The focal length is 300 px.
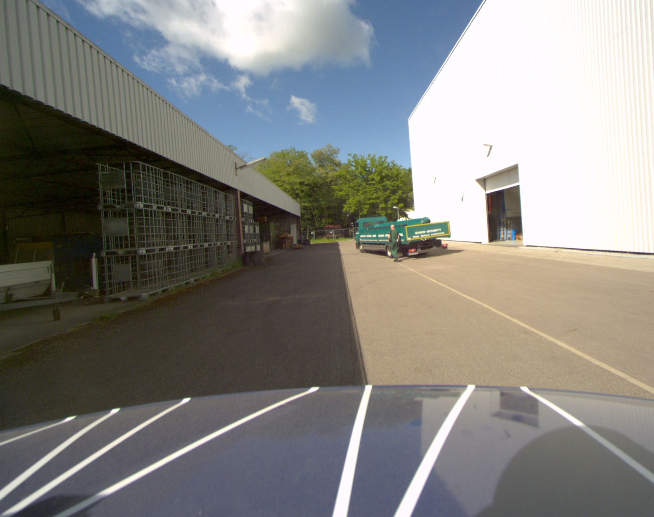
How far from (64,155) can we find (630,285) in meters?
17.9

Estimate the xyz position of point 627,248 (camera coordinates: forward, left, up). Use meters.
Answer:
(8.67, -9.93, 0.30)

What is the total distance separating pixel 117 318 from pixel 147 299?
107 cm

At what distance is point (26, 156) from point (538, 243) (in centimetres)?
2112

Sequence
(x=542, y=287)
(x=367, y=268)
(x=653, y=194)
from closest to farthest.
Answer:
1. (x=542, y=287)
2. (x=653, y=194)
3. (x=367, y=268)

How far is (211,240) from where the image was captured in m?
15.0

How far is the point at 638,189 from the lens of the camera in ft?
26.4

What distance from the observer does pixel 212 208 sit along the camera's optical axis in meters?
12.8

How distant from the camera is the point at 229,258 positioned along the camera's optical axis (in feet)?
51.6

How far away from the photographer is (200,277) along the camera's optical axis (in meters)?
11.5

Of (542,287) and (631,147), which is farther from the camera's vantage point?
(631,147)

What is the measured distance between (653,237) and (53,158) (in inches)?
799

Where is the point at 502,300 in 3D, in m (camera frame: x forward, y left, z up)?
(6.17, -3.82, -0.93)

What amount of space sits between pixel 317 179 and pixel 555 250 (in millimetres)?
42473

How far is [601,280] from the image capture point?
6645 millimetres

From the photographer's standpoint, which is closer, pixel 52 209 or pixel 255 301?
pixel 255 301

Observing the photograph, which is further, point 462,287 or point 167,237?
point 167,237

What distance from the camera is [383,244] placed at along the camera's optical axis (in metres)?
17.1

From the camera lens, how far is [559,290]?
254 inches

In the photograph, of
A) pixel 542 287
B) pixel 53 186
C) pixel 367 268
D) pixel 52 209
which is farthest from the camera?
pixel 52 209

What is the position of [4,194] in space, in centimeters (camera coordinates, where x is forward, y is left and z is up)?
(1734, 1575, 328)

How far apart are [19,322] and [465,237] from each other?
22044mm

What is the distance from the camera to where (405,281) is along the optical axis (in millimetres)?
9700
